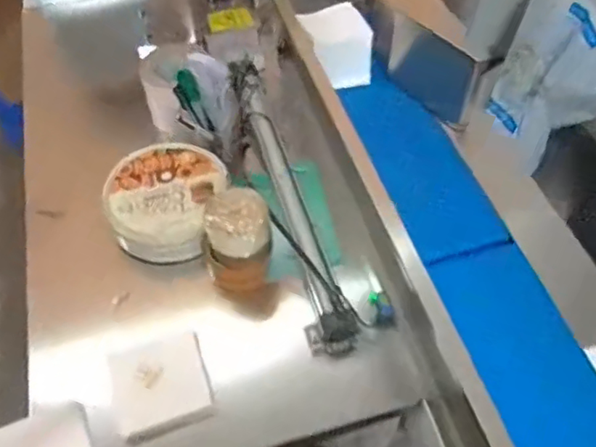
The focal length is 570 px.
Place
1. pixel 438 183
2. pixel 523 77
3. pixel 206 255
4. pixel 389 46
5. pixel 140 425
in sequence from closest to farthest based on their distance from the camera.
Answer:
pixel 140 425 < pixel 206 255 < pixel 438 183 < pixel 389 46 < pixel 523 77

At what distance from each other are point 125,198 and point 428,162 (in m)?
0.493

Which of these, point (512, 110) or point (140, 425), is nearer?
point (140, 425)

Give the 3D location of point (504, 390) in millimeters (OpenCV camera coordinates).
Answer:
(303, 245, 836)

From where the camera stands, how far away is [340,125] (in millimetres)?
790

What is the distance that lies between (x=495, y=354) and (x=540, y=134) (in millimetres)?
1079

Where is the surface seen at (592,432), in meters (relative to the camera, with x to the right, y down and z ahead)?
(0.380, 0.271, 0.737)

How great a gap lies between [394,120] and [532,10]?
977 mm

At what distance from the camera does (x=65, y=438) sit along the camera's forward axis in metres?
0.552

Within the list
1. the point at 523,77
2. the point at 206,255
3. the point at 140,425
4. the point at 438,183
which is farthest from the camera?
the point at 523,77

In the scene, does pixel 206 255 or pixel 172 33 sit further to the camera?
pixel 172 33

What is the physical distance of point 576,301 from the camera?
5.290 ft

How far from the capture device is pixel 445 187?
37.03 inches

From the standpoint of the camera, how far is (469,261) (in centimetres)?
89.3

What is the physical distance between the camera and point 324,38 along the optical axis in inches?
41.01

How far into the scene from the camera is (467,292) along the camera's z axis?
2.916 ft

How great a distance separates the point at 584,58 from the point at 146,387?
4.996 feet

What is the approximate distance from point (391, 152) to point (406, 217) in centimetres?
11.6

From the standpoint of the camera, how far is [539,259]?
1.727 metres

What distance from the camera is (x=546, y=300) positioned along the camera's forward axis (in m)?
0.813

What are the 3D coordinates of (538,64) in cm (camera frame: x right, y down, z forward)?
(70.6, -46.6, 167.7)

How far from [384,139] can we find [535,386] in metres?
0.464

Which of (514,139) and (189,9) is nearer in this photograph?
(189,9)
